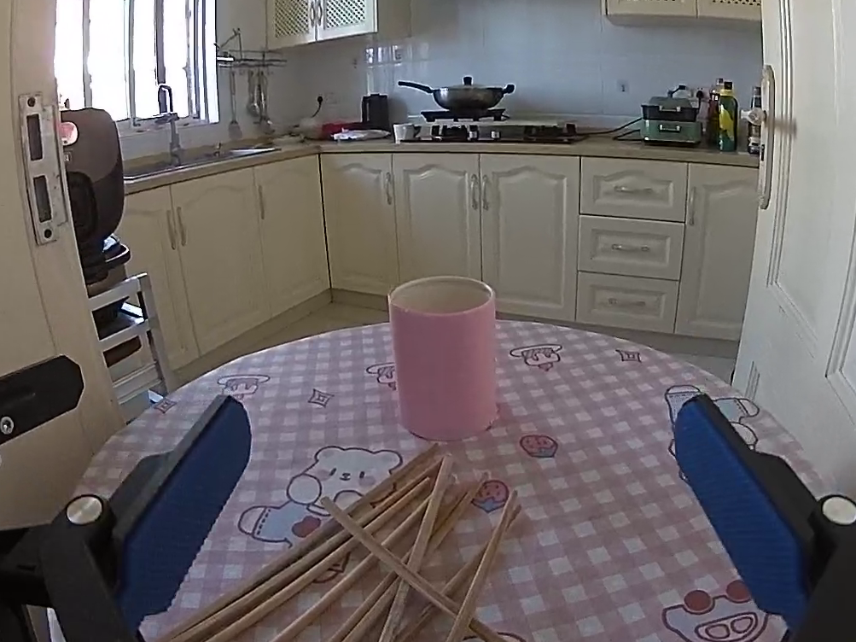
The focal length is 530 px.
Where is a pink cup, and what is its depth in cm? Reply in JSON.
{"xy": [442, 320], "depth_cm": 36.1}
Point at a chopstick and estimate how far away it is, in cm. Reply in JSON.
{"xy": [418, 582], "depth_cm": 23.6}
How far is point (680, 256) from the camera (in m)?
1.82
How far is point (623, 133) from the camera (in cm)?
218.9
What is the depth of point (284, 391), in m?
0.46
